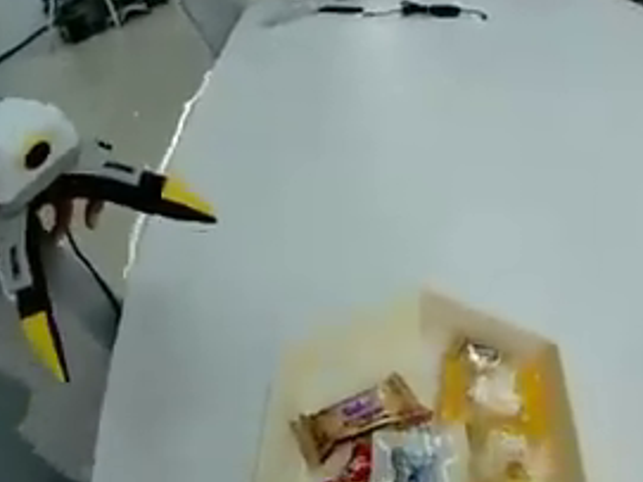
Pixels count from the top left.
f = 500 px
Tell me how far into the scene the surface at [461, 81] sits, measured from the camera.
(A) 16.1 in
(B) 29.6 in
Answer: B
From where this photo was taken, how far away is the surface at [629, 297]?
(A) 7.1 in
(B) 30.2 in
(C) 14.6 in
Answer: C
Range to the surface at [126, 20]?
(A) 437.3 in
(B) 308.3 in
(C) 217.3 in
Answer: C
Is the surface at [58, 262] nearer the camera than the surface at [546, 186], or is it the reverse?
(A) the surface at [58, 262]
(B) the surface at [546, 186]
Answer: A
